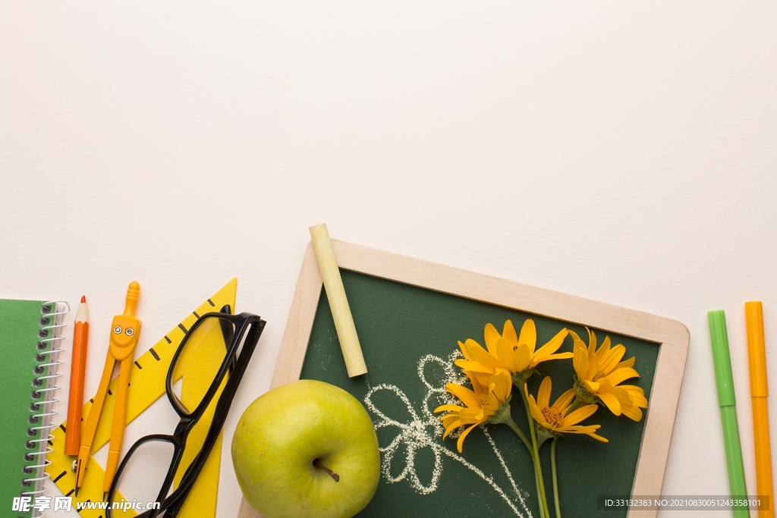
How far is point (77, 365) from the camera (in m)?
0.57
